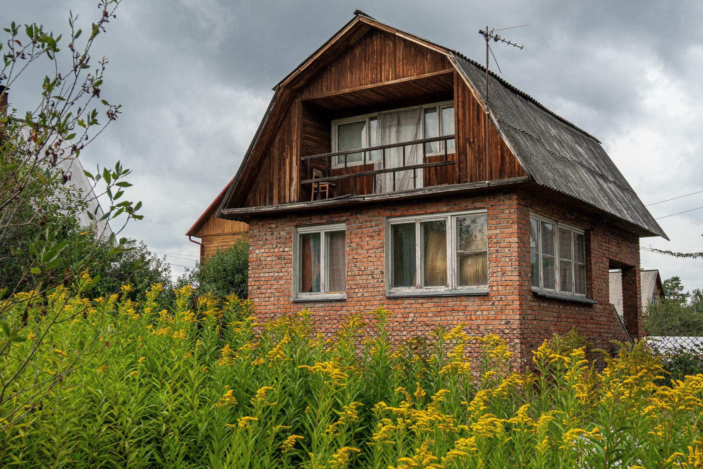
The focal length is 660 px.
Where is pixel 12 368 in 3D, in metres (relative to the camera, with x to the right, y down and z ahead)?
(-2.71, 1.07, 5.41)

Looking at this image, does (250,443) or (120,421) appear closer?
(250,443)

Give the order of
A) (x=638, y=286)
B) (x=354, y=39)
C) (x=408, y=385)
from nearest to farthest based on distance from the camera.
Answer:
(x=408, y=385) < (x=354, y=39) < (x=638, y=286)

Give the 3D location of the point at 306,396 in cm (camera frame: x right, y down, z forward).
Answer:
(-39, 141, 582)

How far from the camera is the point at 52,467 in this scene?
424 cm

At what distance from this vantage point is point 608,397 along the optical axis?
4120mm

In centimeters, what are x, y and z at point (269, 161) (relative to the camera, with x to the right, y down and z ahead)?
(-184, -164, 1502)

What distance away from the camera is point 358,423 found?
5.60m

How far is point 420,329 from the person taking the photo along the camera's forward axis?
12679 millimetres

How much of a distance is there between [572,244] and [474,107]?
13.4ft

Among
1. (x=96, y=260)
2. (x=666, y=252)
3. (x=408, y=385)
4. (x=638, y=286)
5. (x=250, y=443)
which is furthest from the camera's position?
(x=666, y=252)

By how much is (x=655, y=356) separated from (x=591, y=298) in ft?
33.3

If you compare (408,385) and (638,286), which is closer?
(408,385)

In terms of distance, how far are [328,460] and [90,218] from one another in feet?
6.89

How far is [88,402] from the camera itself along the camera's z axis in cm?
505

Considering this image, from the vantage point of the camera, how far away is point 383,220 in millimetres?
13436

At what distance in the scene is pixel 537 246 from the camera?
1294 centimetres

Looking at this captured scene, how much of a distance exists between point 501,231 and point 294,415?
7.47 m

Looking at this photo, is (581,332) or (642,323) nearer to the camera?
(581,332)

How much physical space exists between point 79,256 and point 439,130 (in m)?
10.8

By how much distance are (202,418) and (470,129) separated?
896 cm

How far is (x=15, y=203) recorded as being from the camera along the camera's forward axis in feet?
15.0

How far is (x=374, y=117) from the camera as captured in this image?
15.4m
